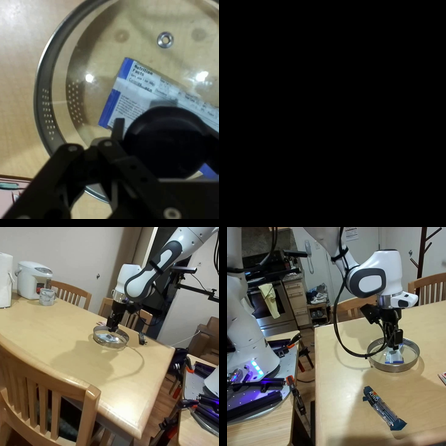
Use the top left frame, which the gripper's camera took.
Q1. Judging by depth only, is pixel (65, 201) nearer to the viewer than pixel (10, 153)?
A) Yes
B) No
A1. A

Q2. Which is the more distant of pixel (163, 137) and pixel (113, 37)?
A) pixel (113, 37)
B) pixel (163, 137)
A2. A

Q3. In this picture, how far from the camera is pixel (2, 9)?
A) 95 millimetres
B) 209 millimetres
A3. B

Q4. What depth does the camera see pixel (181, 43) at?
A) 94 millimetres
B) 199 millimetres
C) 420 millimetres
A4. B

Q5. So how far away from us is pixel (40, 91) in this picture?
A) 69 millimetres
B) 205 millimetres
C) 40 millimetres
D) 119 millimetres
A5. B

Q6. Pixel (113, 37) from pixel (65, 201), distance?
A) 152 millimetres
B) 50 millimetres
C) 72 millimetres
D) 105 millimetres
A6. A

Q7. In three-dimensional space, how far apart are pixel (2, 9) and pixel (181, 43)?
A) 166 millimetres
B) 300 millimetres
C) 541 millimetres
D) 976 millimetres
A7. A

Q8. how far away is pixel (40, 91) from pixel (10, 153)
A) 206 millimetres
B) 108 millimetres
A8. B

